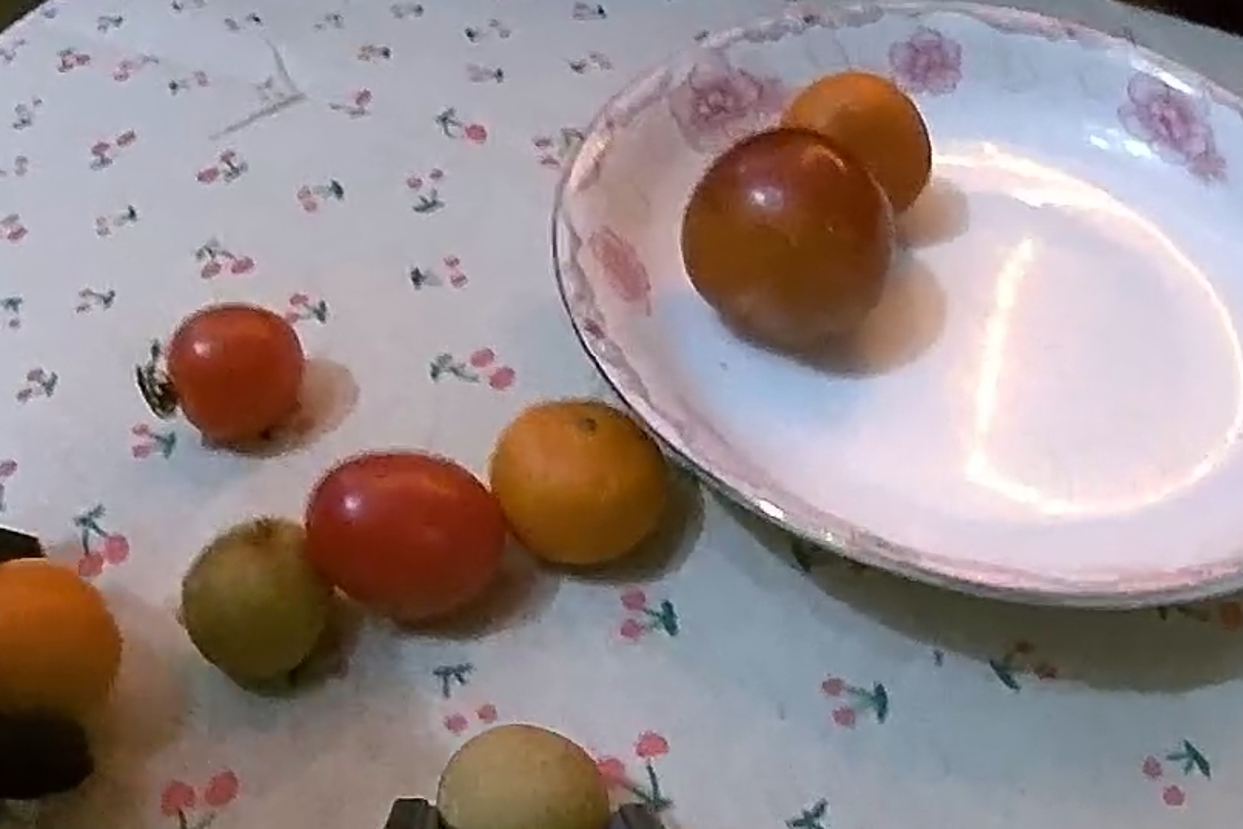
A pointer held at the greenish fruit located at x=257, y=598 should indicate the small orange located at x=866, y=133. Which way in the image does it aim horizontally, right or left?
Right.

To slide the greenish fruit located at x=257, y=598 to the horizontal centre of the photo, which way should it move, right or left?
Right.

After rotating the image 180 degrees, is the small orange located at x=866, y=133 on the left or right of the greenish-yellow fruit located at x=524, y=806?
Left.

If the camera had to face away from the red tomato located at x=404, y=537, which way would it rotate, left or right?
Right.

Which side of the red tomato located at x=404, y=537, left or right in the image, would need padding to protect it from a sideways knock against the dark red fruit located at x=789, y=241?
Right.

Which side should I shove the flowered white plate located at x=1140, y=456 from, left or right, so it slides out of the frame across the closer side edge?
Left.

